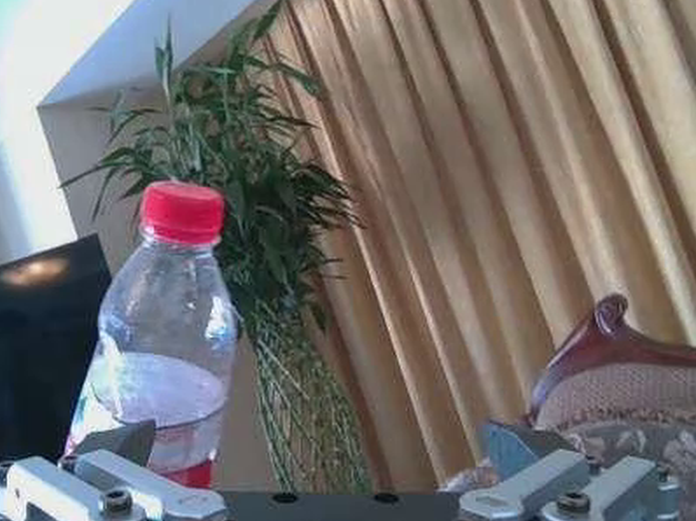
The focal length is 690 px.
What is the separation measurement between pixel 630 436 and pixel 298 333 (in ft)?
3.632

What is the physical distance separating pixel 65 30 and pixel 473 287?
179.2 centimetres

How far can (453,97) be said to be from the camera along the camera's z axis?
2.476m

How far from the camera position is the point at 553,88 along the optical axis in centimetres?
225.5

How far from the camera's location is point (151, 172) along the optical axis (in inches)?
86.29

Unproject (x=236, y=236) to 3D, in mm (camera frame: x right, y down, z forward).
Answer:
(-355, -74, 2154)

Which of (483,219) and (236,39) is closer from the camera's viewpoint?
(236,39)

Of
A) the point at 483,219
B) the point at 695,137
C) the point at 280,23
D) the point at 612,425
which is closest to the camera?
the point at 612,425

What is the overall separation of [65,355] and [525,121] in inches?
70.87

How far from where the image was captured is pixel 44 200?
2799 millimetres

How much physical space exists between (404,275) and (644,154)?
965 mm

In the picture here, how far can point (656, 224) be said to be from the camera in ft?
7.022

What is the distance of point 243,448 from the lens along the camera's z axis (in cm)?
302.0

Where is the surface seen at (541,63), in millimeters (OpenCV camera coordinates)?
(613, -630, 2264)

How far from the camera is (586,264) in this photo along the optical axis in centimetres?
231.4

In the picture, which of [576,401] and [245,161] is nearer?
[576,401]

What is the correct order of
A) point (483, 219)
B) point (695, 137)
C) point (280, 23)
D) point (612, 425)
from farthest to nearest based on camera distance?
point (280, 23) > point (483, 219) > point (695, 137) > point (612, 425)

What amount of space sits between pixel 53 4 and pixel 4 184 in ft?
3.021

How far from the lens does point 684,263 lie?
2108 mm

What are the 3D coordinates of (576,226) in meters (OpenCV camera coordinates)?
(0.738, -0.110, 2.306)

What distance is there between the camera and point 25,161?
2836 millimetres

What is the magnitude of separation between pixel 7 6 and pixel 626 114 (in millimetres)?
2132

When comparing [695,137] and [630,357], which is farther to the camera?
[695,137]
